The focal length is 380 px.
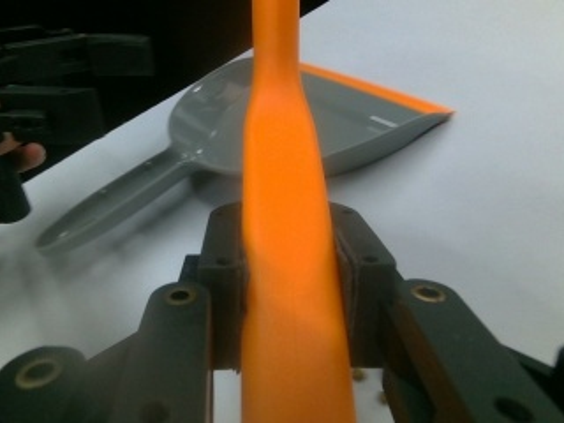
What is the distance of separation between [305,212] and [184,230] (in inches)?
6.96

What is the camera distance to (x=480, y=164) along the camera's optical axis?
220 mm

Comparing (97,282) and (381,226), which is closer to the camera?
(381,226)

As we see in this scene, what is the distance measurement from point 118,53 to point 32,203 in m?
0.173

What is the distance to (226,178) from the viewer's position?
0.267 metres

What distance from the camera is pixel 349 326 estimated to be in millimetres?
78

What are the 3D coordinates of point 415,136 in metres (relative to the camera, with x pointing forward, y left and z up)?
(0.242, -0.080, 0.046)

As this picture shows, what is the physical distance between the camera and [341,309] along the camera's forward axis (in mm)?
79

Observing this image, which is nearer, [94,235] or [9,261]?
[94,235]

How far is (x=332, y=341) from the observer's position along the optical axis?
74 mm

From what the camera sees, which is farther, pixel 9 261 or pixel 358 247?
pixel 9 261

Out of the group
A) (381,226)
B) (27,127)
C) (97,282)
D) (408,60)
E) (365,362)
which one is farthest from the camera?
(408,60)

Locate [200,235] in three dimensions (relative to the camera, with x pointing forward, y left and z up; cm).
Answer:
(23.7, 5.2, -1.5)

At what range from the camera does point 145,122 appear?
14.14 inches

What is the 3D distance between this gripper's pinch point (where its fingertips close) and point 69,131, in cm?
10.6

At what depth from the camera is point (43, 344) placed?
210mm

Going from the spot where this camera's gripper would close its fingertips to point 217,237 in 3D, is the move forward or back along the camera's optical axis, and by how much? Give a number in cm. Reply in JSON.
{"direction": "back", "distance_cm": 2.8}

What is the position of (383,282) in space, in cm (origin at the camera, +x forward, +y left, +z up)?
(7.6, -1.9, -1.4)

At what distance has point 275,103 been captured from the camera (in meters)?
0.089

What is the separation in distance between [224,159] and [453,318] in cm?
23.0

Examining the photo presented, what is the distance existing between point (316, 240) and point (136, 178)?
0.182m

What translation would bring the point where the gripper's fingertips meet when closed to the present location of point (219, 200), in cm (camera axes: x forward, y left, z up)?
(14.2, 4.0, 1.4)

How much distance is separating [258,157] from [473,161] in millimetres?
180

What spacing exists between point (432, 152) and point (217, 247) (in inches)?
7.51

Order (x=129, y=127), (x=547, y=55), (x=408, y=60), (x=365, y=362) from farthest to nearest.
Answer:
(x=129, y=127) > (x=408, y=60) > (x=547, y=55) > (x=365, y=362)

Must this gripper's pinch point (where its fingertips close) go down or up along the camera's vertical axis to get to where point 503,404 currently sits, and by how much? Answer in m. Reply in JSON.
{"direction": "down", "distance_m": 0.017}

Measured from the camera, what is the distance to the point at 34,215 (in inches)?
11.89
